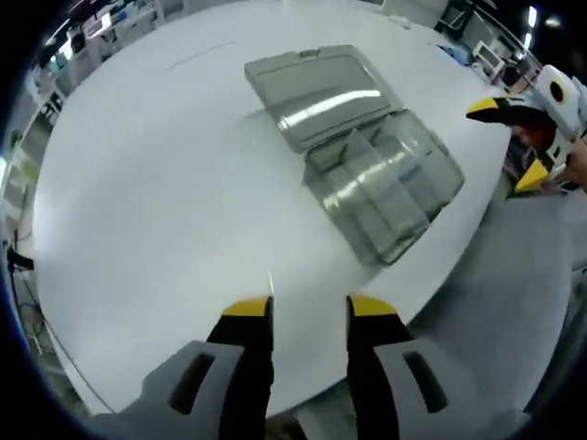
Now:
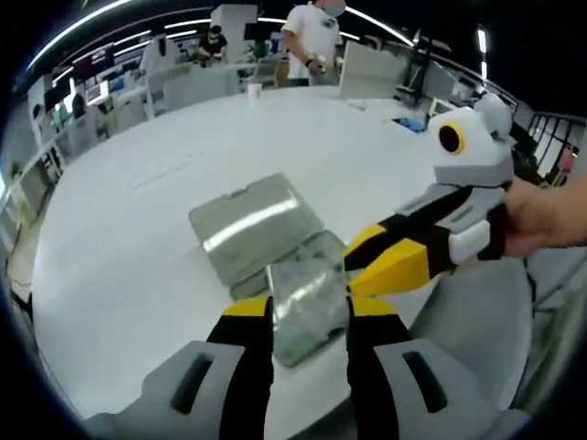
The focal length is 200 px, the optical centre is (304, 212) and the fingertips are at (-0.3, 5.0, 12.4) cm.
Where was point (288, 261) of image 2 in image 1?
[368, 133]
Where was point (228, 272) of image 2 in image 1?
[302, 134]
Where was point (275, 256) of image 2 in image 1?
[356, 124]
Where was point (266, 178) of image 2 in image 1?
[337, 46]
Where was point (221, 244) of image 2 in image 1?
[289, 103]
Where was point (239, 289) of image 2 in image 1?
[315, 154]
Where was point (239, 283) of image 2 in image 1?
[317, 148]
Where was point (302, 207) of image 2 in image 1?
[379, 83]
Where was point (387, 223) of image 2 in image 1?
[498, 102]
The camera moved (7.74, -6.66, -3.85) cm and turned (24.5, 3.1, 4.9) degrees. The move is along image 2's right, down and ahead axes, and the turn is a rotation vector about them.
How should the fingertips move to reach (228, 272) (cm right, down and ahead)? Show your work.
Match in image 1: (302, 134)
Lens distortion: too large to triangulate
Estimated depth ≈ 22.9 cm
Right of the camera ≈ -9.5 cm
Down from the camera ≈ 7.5 cm
Offset = (right, down, depth) - fingertips = (-9.5, 7.5, 22.9) - (-0.3, 5.0, 12.4) = (-9.2, 2.5, 10.5) cm
Between the fingers? no
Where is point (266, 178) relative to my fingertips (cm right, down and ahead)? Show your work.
Match in image 1: (337, 46)
Lens distortion: too large to triangulate
Estimated depth ≈ 31.1 cm
Right of the camera ≈ -6.1 cm
Down from the camera ≈ -5.4 cm
Offset = (right, down, depth) - fingertips = (-6.1, -5.4, 31.1) - (-0.3, 5.0, 12.4) = (-5.8, -10.4, 18.7) cm
Between the fingers? no
